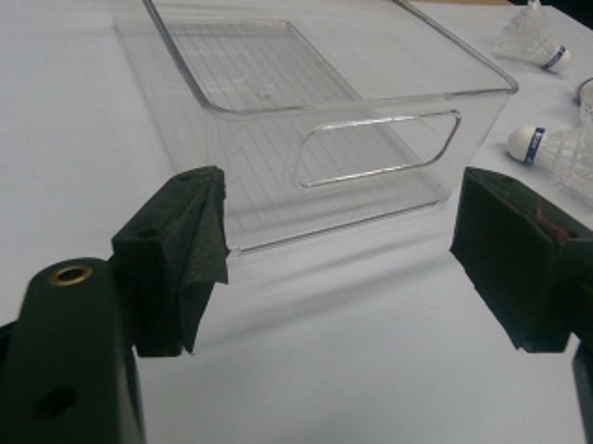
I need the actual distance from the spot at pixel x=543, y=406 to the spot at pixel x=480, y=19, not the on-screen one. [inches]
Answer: 21.5 in
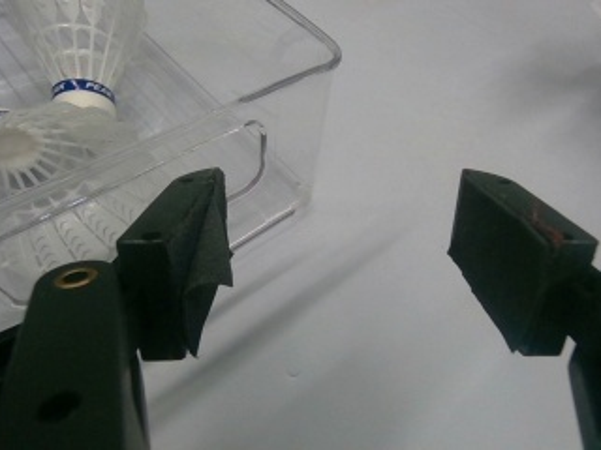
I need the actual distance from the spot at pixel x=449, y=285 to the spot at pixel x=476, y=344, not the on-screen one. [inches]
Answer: 1.1 in
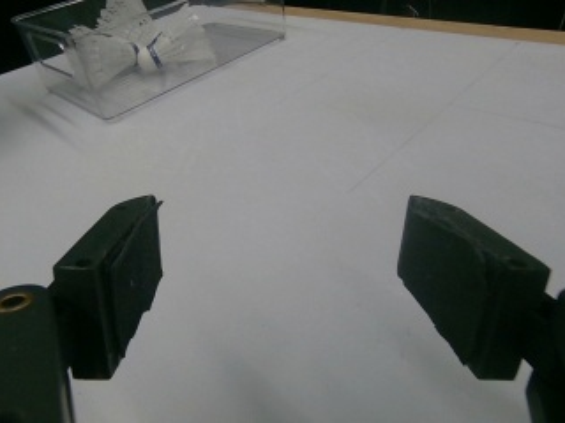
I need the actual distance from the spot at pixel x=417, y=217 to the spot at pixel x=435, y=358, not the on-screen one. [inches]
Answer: 3.5 in
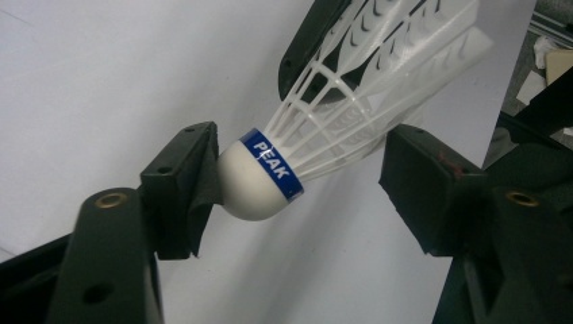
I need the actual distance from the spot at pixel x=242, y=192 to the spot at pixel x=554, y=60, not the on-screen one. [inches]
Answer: 47.7 in
